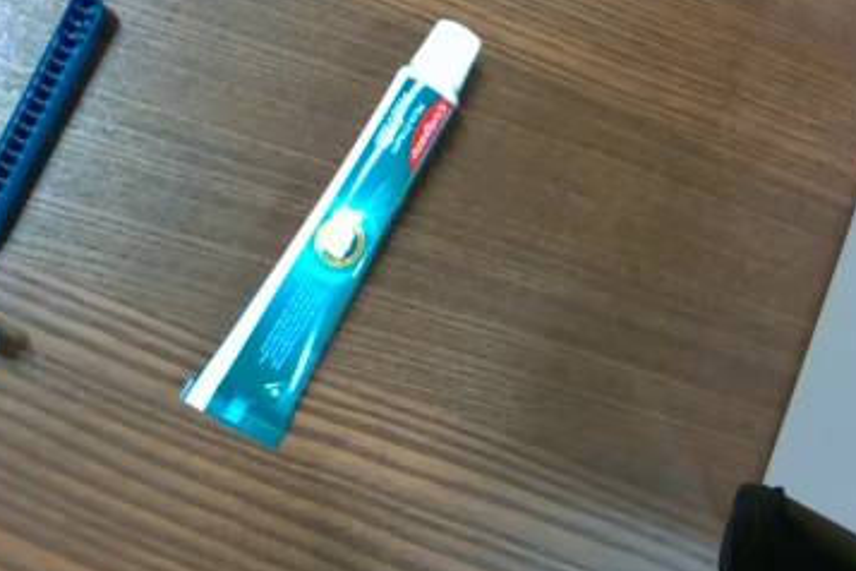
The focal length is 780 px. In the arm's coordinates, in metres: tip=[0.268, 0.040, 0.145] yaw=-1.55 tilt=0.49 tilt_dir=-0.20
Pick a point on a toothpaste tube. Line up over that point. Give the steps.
Toothpaste tube: pixel (243, 389)
Where the gripper would land: (296, 365)
Offset right in the picture ~ -0.017 m
Offset up in the picture ~ -0.008 m
Picture right, in the arm's axes = (cos(yaw), sin(yaw)) = (cos(-1.55), sin(-1.55)) = (0.021, -1.000)
Picture up, in the arm's axes = (-sin(yaw), cos(yaw)) = (1.000, 0.021)
Move = offset right * picture right + offset up * picture up = -0.017 * (0.021, -1.000) + (-0.008) * (1.000, 0.021) = (-0.008, 0.017) m
Goal = tip + move = (0.268, 0.040) + (-0.008, 0.017) = (0.260, 0.057) m
Distance to move = sqrt((-0.008)**2 + 0.017**2) = 0.019 m
Already lined up (within 0.02 m)? 0.019 < 0.02, so yes
